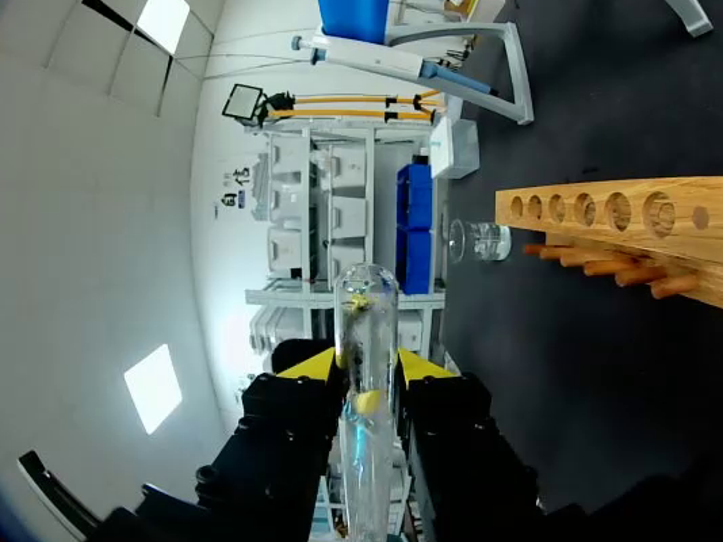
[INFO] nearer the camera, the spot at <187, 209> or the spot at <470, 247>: spot at <470, 247>
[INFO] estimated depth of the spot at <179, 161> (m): 2.05
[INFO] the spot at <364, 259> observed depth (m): 1.85
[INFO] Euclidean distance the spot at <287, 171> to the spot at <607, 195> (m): 1.88
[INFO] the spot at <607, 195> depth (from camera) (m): 0.11
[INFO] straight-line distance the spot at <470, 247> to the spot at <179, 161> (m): 2.61
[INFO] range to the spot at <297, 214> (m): 1.84
